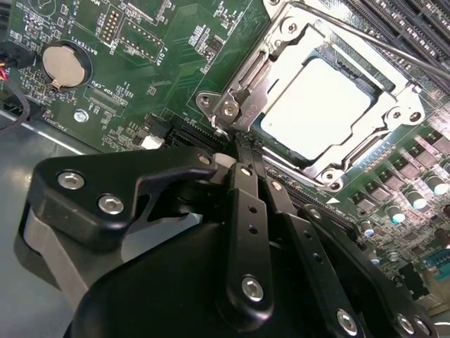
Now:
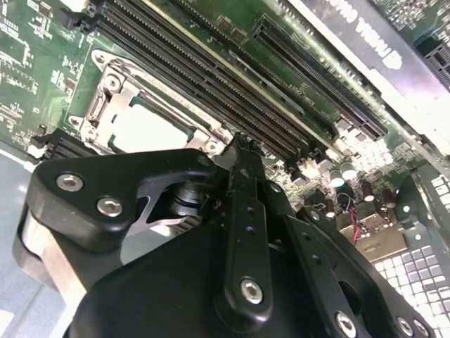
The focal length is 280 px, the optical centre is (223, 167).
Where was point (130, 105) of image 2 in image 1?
[303, 63]
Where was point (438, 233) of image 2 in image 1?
out of view
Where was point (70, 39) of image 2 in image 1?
out of view
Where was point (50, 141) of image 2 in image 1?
[167, 132]
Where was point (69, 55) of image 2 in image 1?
[227, 0]
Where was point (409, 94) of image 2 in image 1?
out of view
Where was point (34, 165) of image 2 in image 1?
hidden
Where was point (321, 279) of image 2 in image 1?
on the gripper
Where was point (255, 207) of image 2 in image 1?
on the gripper
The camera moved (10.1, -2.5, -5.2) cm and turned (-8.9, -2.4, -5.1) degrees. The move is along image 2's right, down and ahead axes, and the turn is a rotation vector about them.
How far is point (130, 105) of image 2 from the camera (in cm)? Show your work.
Match in image 1: (303, 63)
Lens distortion: small
With the camera's turn undone = (303, 63) rotated by (8.9, 2.4, 5.1) degrees = (334, 17)
Disparity in x = 334 - 130 = 204 px
Pixels from centre = 334 - 223 = 111 px
Depth = (focal length * move right - pixels from centre * move ahead) / disparity = (280 * 10.1 - 111 * (-5.2)) / 204 = (2828 - (-577.2)) / 204 = 3405.2 / 204 = 16.7 cm
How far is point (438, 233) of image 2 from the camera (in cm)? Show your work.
Match in image 1: out of view, so can't triangulate
Estimated depth ~ 15.9 cm
